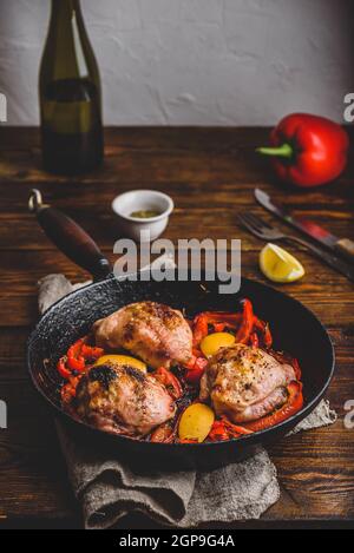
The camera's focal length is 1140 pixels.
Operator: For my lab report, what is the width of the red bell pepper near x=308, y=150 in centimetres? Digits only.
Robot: 8.7
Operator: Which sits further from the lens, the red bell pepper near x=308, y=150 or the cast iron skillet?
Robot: red bell pepper
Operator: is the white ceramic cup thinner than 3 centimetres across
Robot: Nope
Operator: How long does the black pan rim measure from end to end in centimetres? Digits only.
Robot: 23.2
